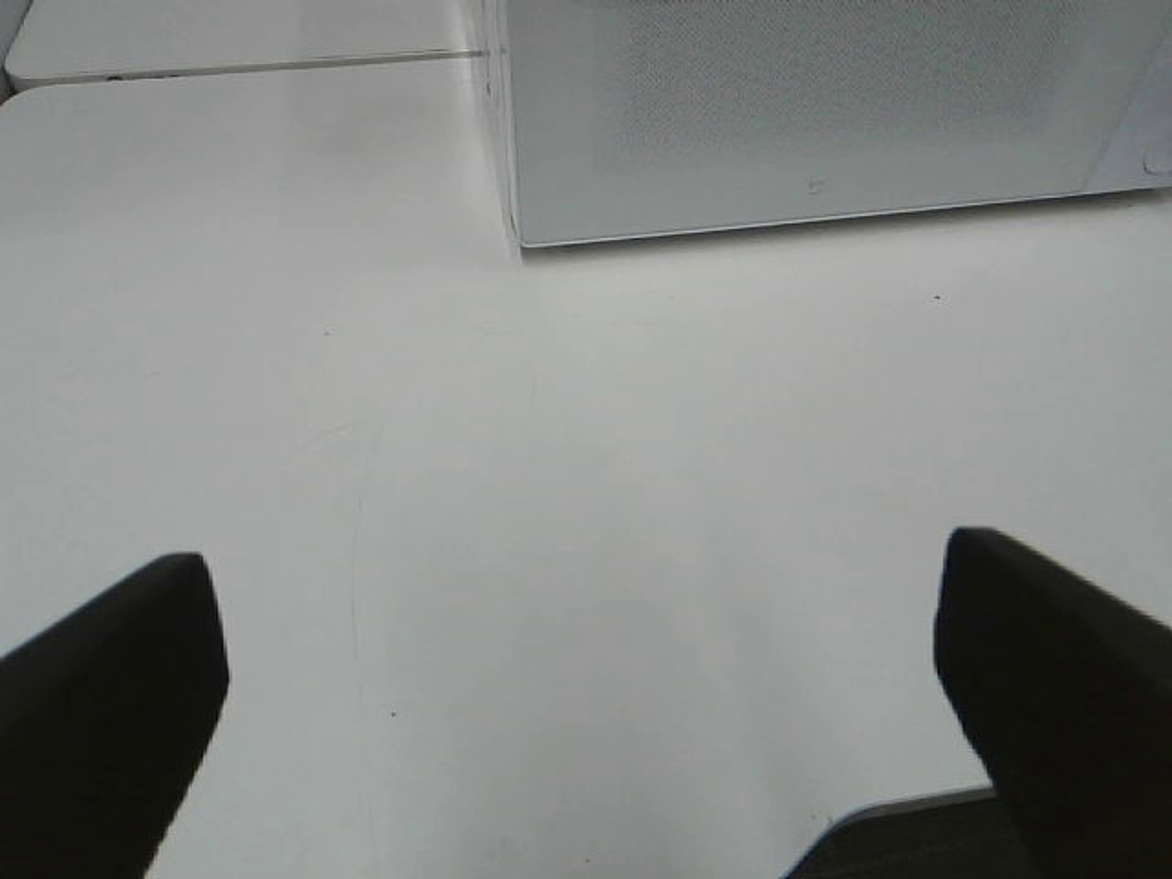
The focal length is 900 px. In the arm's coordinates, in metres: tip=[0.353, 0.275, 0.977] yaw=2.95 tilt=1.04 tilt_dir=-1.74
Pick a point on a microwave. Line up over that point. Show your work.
Microwave: pixel (806, 110)
Where the gripper would land: below the picture
Gap right in the picture ≈ 0.118 m
Gap up in the picture ≈ 0.372 m
Picture right, in the arm's axes = (cos(yaw), sin(yaw)) = (cos(2.95), sin(2.95)) = (-0.982, 0.190)
Picture up, in the arm's axes = (-sin(yaw), cos(yaw)) = (-0.190, -0.982)
Move = gap right × picture right + gap up × picture up = 0.118 × (-0.982, 0.190) + 0.372 × (-0.190, -0.982) = (-0.187, -0.343) m
Goal = tip + move = (0.353, 0.275) + (-0.187, -0.343) = (0.166, -0.068) m
Distance to move = √((-0.187)² + (-0.343)²) = 0.391 m
Lined up before moving (within 0.02 m)? 0.391 ≥ 0.02, so no
